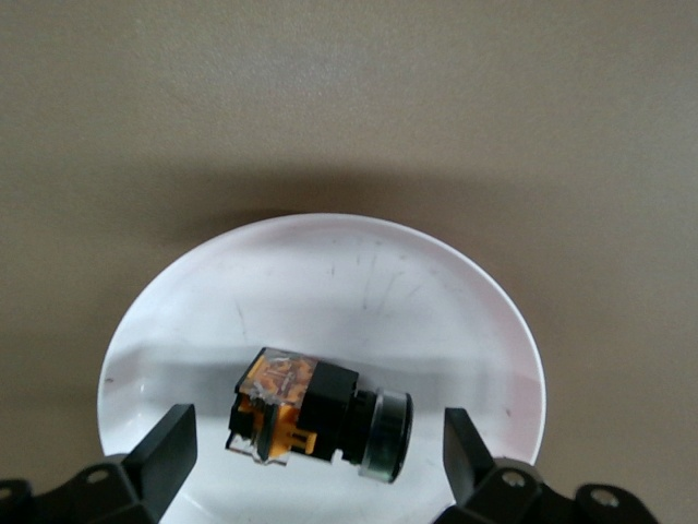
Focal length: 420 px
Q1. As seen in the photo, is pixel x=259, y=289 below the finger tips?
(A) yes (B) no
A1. B

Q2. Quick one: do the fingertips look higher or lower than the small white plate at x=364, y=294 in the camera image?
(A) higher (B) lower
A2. B

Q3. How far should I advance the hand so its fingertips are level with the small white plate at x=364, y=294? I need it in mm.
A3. 18 millimetres

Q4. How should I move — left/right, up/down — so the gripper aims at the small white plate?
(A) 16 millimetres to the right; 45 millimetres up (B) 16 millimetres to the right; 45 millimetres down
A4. A

